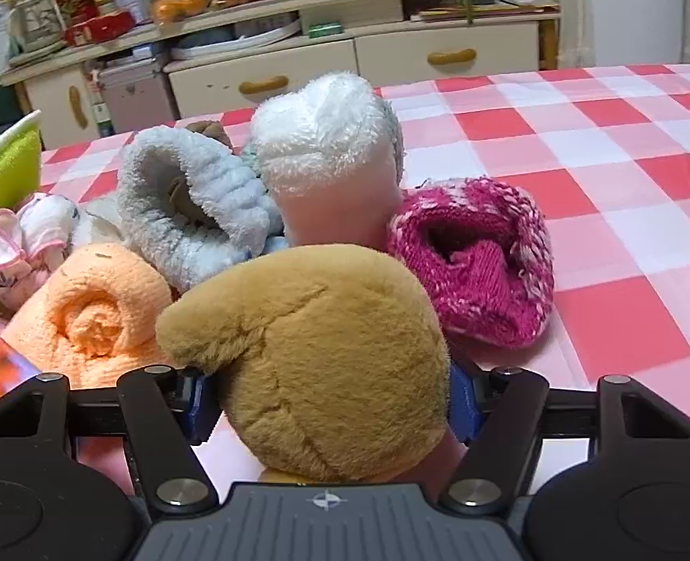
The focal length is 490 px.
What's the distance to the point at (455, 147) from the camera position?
342 mm
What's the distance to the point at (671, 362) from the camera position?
174 mm
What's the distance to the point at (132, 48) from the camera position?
1228 mm
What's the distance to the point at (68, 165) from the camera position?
448 mm
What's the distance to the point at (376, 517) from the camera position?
57 mm
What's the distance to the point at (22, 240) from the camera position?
228 mm
